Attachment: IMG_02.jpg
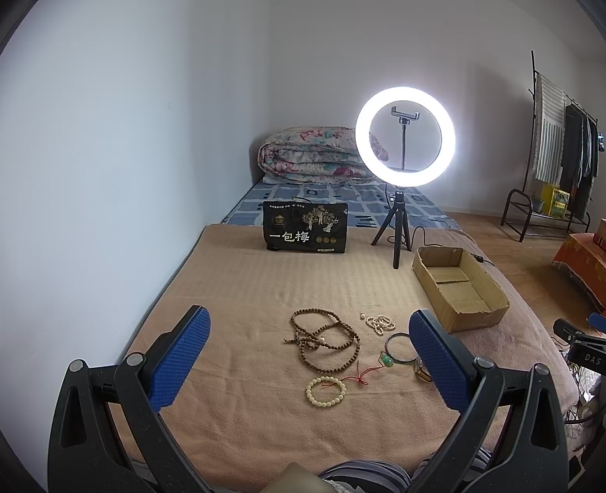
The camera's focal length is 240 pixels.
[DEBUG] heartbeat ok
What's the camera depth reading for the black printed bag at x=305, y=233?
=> I'd say 673mm.
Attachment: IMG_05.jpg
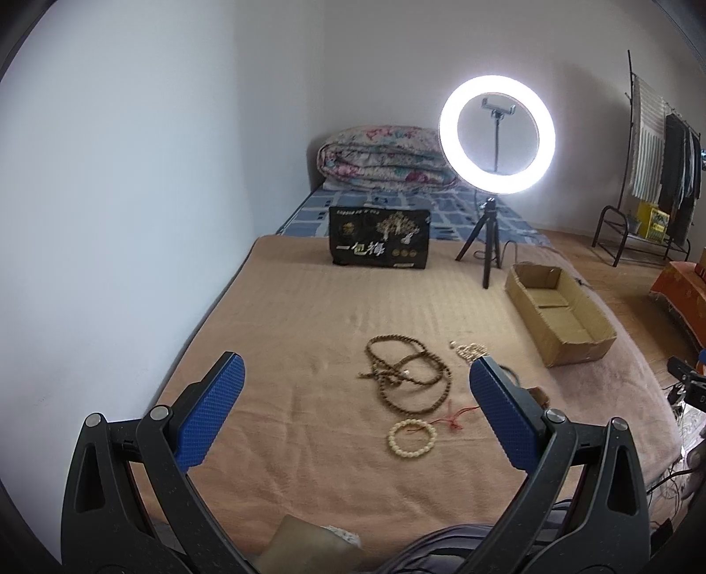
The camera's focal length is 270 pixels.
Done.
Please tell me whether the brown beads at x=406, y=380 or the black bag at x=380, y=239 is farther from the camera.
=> My answer is the black bag.
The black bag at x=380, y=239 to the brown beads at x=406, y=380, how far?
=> My estimate is 352mm.
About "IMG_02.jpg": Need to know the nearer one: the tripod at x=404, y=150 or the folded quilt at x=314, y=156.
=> The closer one is the tripod.
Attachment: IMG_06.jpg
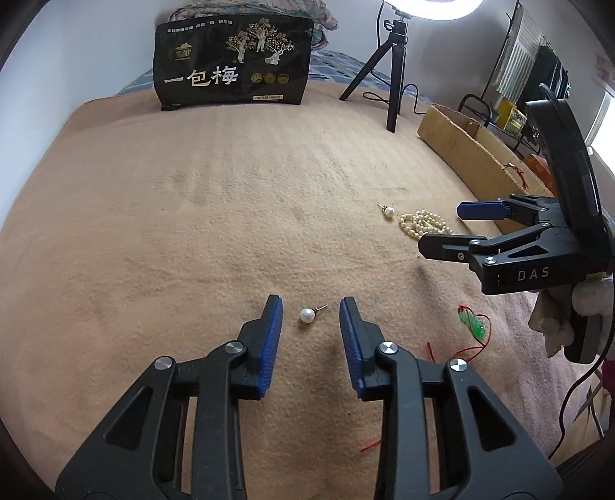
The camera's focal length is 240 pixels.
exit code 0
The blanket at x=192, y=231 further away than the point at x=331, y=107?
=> No.
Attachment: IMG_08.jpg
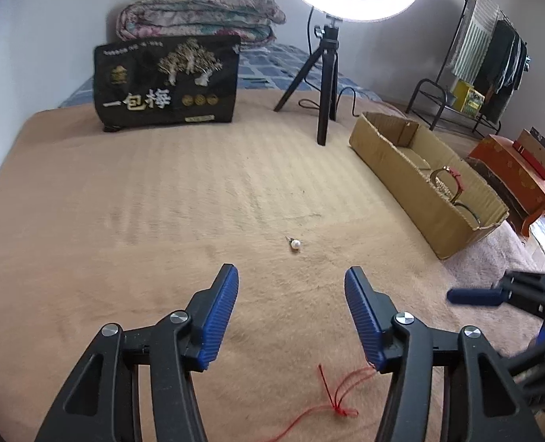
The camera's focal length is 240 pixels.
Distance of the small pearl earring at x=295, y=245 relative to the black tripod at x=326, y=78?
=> 281mm or so.
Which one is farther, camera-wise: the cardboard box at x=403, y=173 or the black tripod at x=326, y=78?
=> the black tripod
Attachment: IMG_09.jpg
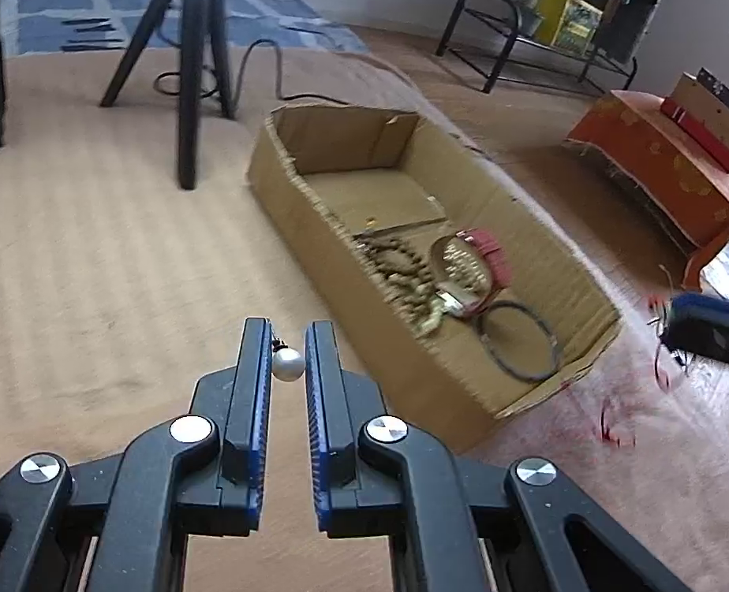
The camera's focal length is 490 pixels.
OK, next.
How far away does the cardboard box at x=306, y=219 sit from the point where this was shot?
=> It's 286mm away.
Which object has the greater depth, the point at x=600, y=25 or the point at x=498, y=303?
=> The point at x=600, y=25.
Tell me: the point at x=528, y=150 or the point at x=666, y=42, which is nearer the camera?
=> Should be the point at x=528, y=150.
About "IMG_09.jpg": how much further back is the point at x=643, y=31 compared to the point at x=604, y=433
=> 1634mm farther.
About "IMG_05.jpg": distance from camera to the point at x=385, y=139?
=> It's about 1154mm away.
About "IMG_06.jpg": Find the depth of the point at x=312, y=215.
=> It's 181mm away.
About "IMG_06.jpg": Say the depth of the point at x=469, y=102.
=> Maybe 1448mm.
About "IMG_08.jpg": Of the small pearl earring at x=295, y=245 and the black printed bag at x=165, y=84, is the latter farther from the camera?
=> Yes.
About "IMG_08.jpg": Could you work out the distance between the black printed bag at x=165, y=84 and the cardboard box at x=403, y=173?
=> Looks like 360mm.
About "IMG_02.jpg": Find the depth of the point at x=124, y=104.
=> 318mm from the camera.
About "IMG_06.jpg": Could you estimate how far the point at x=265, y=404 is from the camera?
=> Looks like 98mm.
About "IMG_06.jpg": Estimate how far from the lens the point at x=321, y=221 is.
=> 178mm or so.
